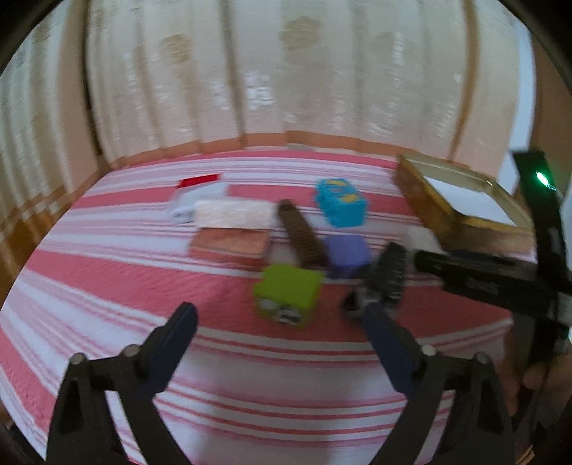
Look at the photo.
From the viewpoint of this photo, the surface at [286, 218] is 21.8 cm away.
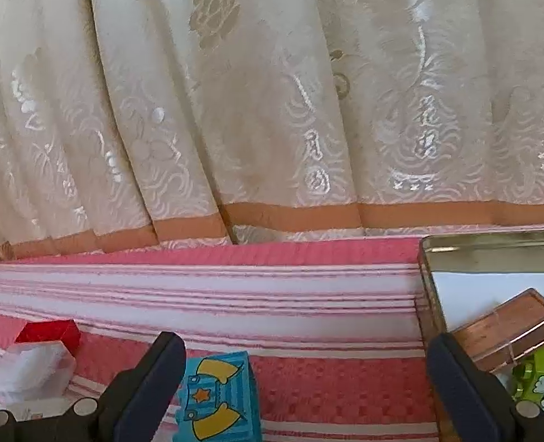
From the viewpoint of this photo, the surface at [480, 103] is 28.5 cm away.
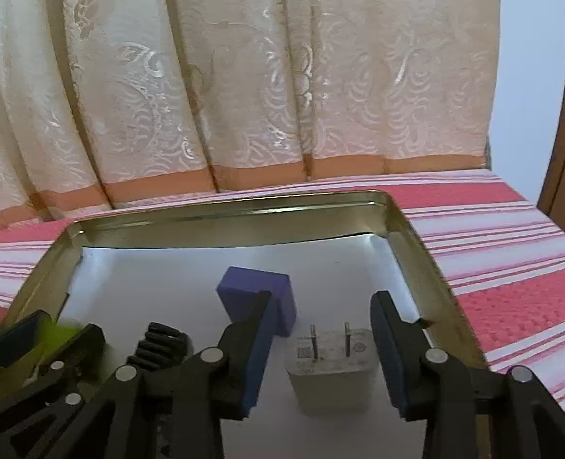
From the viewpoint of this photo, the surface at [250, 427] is 12.8 cm away.
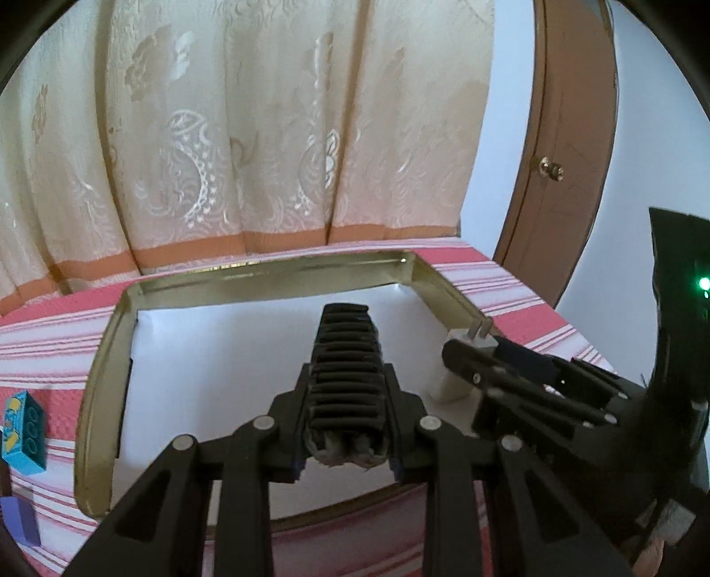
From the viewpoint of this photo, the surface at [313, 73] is 21.6 cm away.
